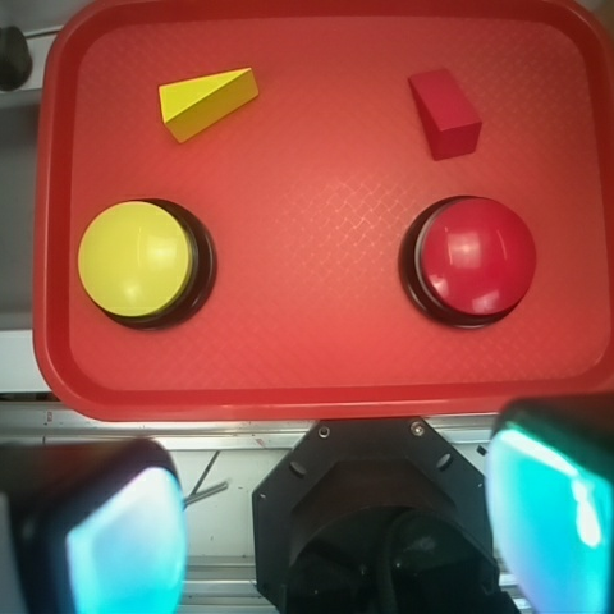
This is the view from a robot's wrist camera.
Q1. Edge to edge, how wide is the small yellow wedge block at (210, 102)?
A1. Around 3.0 centimeters, I'd say.

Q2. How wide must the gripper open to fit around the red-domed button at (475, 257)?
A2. About 7.6 centimeters across.

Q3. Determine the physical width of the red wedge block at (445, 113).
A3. Just about 3.3 centimeters.

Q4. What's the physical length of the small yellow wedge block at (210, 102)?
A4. About 6.6 centimeters.

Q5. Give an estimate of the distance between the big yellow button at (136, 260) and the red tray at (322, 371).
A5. It's about 13.5 centimeters.

